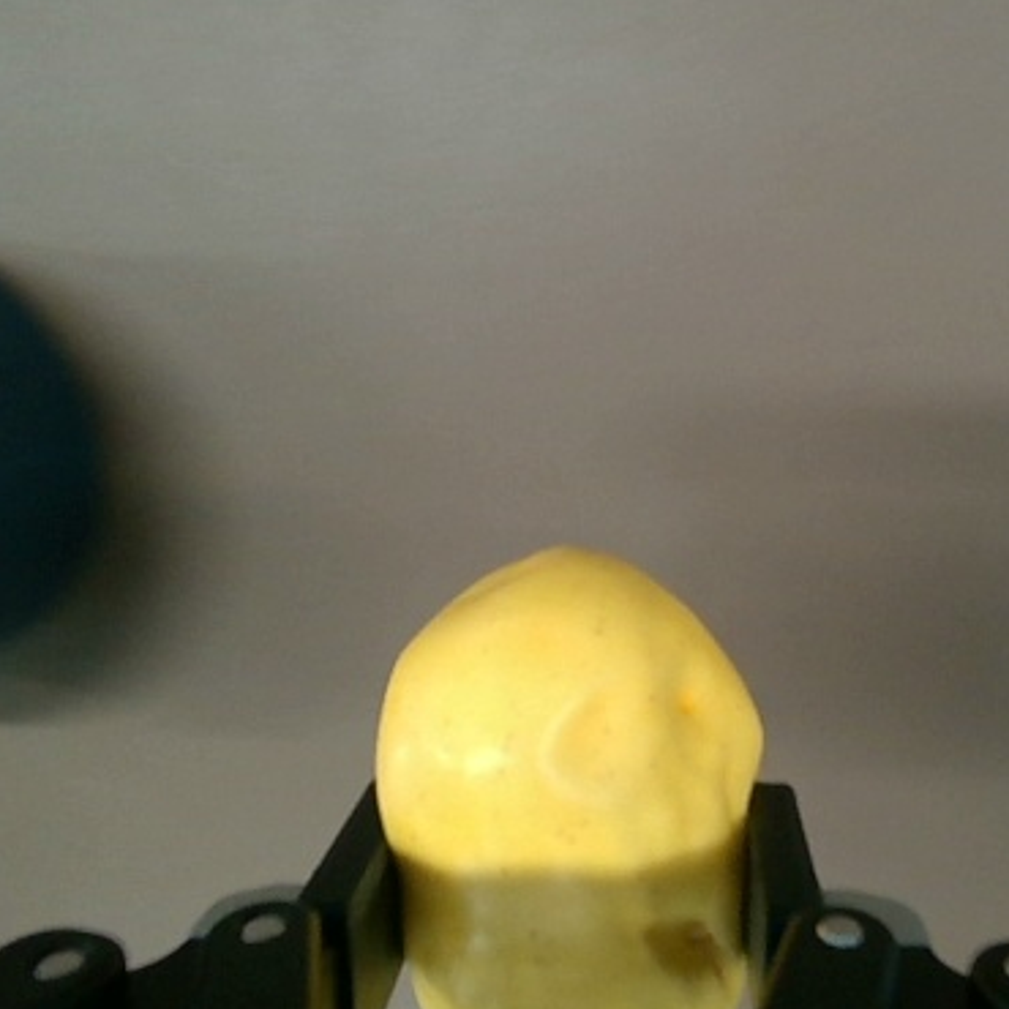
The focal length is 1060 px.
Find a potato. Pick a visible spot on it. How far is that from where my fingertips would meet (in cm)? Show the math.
Where the fingertips would meet: at (586, 841), depth ≈ 16.4 cm
Potato: at (571, 822), depth ≈ 13.4 cm
Ahead = object depth − fingertip depth = 13.4 − 16.4 = -3.0 cm
Right of the fingertips ≈ 0.0 cm
Down from the fingertips ≈ -1.3 cm
Straight-line distance = √(ahead² + right² + down²) = √((-3.0)² + 0.0² + (-1.3)²) = 3.3 cm
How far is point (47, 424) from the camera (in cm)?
34.2
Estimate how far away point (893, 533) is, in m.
0.351
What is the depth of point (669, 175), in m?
0.333
